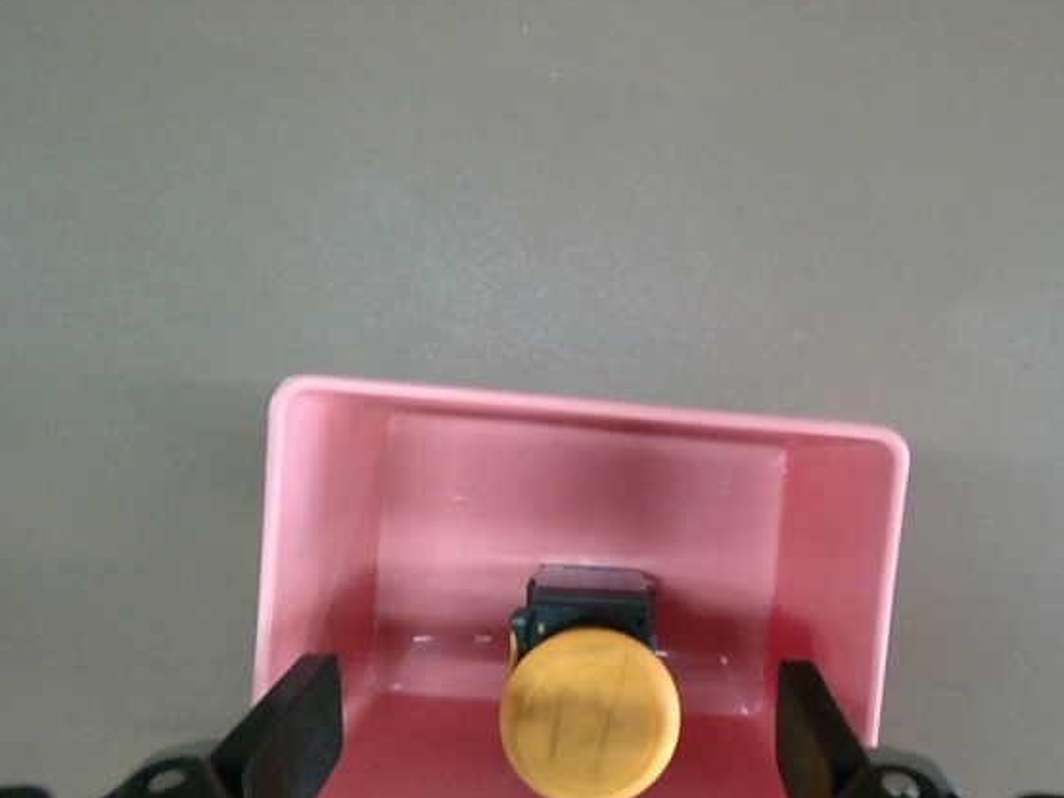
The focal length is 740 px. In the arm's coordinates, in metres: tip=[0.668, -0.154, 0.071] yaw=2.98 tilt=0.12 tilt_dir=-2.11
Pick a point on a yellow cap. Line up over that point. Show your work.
Yellow cap: at (591, 712)
Where the gripper would land: (565, 677)
Error right in the image: about 0.005 m
Error up in the image: about -0.004 m
Image right, in the arm's axes = (cos(yaw), sin(yaw)) = (cos(2.98), sin(2.98)) = (-0.987, 0.161)
Image up, in the arm's axes = (-sin(yaw), cos(yaw)) = (-0.161, -0.987)
Move = error right * image right + error up * image up = 0.005 * (-0.987, 0.161) + (-0.004) * (-0.161, -0.987) = (-0.004, 0.005) m
Target = tip + move = (0.668, -0.154) + (-0.004, 0.005) = (0.664, -0.149) m
Distance to move = sqrt((-0.004)^2 + 0.005^2) = 0.006 m
Lined up before the move (within 0.02 m)? 0.006 < 0.02, so yes
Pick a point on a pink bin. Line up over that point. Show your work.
Pink bin: at (420, 499)
Where the gripper would land: (565, 677)
Error right in the image: about -0.047 m
Error up in the image: about 0.031 m
Image right, in the arm's axes = (cos(yaw), sin(yaw)) = (cos(2.98), sin(2.98)) = (-0.987, 0.161)
Image up, in the arm's axes = (-sin(yaw), cos(yaw)) = (-0.161, -0.987)
Move = error right * image right + error up * image up = -0.047 * (-0.987, 0.161) + 0.031 * (-0.161, -0.987) = (0.041, -0.038) m
Target = tip + move = (0.668, -0.154) + (0.041, -0.038) = (0.709, -0.192) m
Distance to move = sqrt(0.041^2 + (-0.038)^2) = 0.056 m
Lined up before the move (within 0.02 m)? 0.056 >= 0.02, so no
